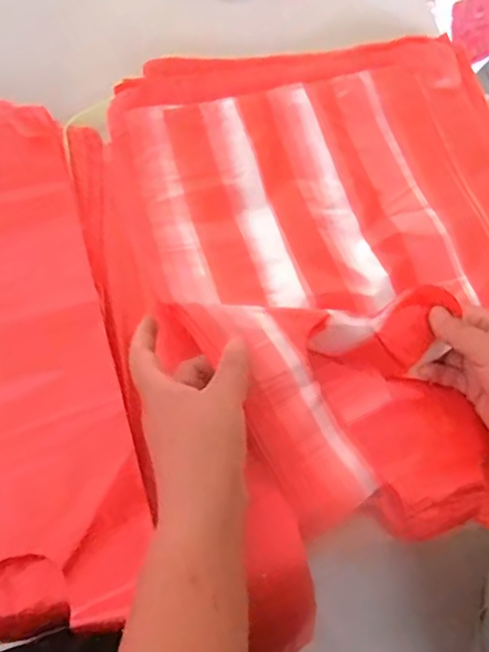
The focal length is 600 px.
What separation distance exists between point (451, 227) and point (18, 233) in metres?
0.39

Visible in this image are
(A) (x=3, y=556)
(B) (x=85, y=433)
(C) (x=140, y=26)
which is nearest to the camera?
(A) (x=3, y=556)

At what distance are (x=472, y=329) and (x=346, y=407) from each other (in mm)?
111

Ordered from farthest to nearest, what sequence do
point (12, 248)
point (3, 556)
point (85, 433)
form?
point (12, 248) → point (85, 433) → point (3, 556)

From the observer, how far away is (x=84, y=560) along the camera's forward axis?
1.410ft

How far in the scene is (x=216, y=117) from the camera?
0.59 m

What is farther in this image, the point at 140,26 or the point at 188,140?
the point at 140,26

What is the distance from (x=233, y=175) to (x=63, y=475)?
30.0 centimetres

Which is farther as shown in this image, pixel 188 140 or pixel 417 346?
pixel 188 140

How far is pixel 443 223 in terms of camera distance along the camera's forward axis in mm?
540

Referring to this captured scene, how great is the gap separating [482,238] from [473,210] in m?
0.03

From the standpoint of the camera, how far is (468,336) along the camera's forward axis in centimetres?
43.3

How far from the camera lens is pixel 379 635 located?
0.76m

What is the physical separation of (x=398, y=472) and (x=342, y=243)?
0.684 ft

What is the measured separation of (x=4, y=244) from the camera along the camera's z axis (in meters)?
0.56

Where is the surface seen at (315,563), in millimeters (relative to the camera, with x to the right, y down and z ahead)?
(101, 331, 818)

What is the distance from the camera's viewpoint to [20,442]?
479 mm

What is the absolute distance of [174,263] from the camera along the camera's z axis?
0.52 metres

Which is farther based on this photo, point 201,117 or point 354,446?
point 201,117

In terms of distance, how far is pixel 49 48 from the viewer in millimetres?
877

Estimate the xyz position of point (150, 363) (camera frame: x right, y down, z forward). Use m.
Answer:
(-0.062, 0.026, 0.414)

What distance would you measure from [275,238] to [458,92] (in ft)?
0.89

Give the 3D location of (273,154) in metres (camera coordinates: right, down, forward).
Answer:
(0.029, -0.160, 0.573)
